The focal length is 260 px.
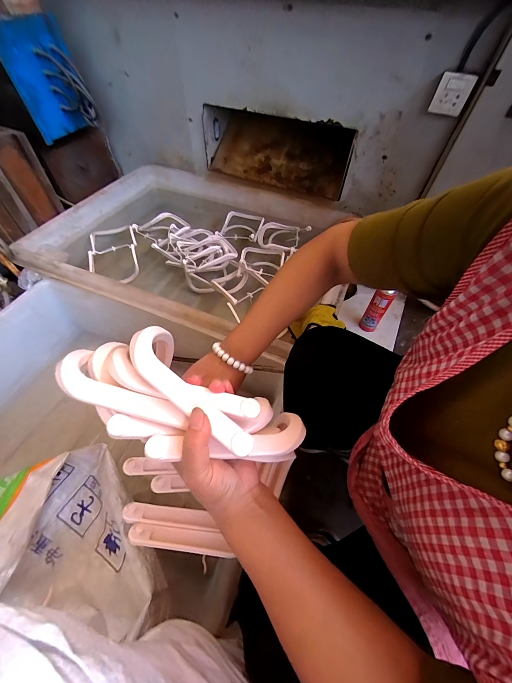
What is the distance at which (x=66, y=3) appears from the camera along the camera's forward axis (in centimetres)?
99.7

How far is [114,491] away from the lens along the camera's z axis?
0.453 m

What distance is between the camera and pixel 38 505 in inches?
16.47

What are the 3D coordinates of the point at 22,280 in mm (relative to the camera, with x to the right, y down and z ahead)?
(-788, -205, 891)

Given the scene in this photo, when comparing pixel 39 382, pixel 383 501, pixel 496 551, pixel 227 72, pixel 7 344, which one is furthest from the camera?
pixel 227 72

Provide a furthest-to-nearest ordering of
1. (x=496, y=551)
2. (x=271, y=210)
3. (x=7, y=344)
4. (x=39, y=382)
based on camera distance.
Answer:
(x=271, y=210) > (x=39, y=382) > (x=7, y=344) > (x=496, y=551)

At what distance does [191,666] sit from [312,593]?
4.45 inches

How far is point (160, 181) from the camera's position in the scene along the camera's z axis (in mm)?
1357

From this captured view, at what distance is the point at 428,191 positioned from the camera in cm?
95.5

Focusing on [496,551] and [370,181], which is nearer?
[496,551]

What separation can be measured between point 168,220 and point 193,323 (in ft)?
2.398

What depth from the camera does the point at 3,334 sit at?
0.787m

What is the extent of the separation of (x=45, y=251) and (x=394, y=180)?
4.535ft

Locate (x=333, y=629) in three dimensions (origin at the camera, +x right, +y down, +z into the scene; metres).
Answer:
(0.063, 0.232, 0.213)

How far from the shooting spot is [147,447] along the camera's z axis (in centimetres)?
24.4

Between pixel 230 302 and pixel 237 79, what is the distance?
86.9 centimetres

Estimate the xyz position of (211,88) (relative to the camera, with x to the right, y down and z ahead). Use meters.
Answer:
(-0.182, -1.030, 1.076)

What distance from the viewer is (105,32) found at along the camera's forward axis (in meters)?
1.061

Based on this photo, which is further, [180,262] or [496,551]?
[180,262]

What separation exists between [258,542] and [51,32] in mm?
1635

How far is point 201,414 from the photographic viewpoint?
0.791ft

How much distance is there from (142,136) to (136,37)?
38.0 cm

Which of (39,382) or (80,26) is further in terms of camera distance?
(80,26)
